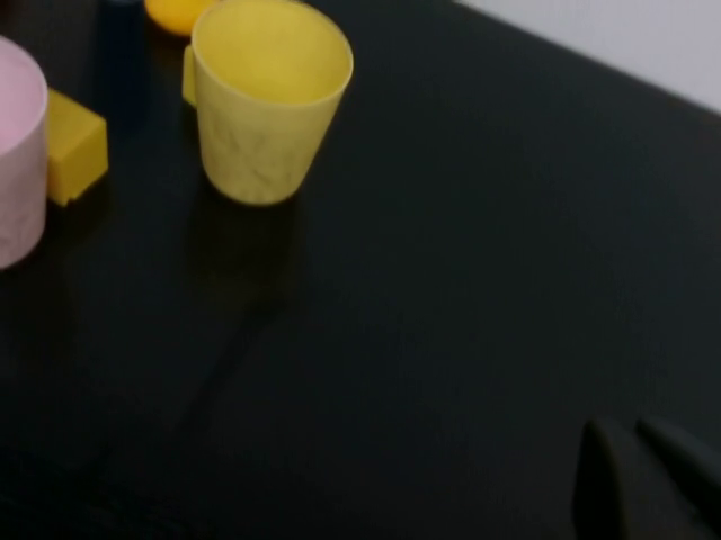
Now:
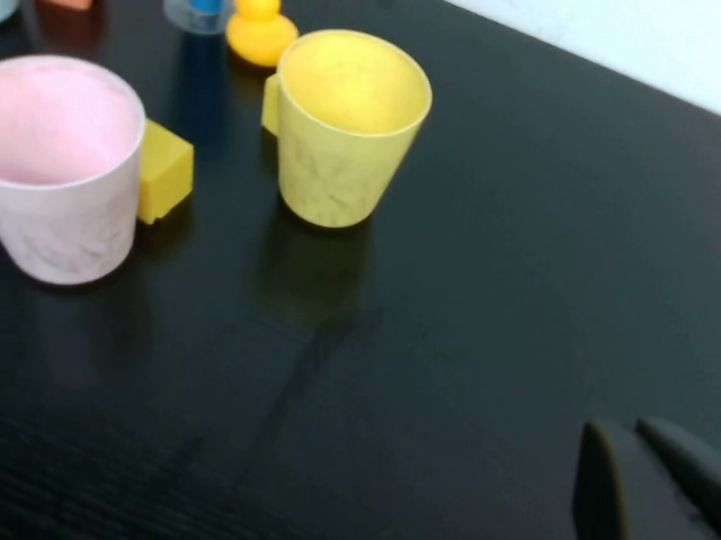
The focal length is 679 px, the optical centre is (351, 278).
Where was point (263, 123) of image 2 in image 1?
[183, 95]
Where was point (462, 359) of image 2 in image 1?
[397, 332]
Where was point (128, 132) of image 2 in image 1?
[31, 105]
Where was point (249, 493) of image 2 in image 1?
[177, 482]
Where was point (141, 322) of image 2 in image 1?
[56, 310]
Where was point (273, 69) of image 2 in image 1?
[189, 37]
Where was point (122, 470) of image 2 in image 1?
[40, 467]
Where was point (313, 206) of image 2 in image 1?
[237, 182]
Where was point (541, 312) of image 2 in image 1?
[476, 281]
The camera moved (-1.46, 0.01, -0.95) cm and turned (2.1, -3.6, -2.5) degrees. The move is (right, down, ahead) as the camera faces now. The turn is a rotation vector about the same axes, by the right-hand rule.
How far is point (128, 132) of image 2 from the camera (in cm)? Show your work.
Match in image 1: (31, 105)
Lens distortion: small
With the camera's turn undone = (31, 105) rotated by (-2.1, 3.6, 2.5) degrees = (91, 123)
Disparity in x = 91 - 128 = -37 px
Pixels from centre = 91 - 351 = -260 px
Depth = (focal length × move right - pixels from centre × move ahead) / disparity = (679 × (-1.46) - (-260) × (-0.95)) / (-37) = (-991.34 - 247) / (-37) = -1238.34 / (-37) = 33.5 cm
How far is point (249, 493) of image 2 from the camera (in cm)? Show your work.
Match in image 1: (177, 482)
Lens distortion: small
With the camera's turn undone = (177, 482) rotated by (-2.1, 3.6, 2.5) degrees = (211, 499)
Disparity in x = 211 - 249 = -38 px
Pixels from centre = 211 - 351 = -140 px
Depth = (focal length × move right - pixels from centre × move ahead) / disparity = (679 × (-1.46) - (-140) × (-0.95)) / (-38) = (-991.34 - 133) / (-38) = -1124.34 / (-38) = 29.6 cm
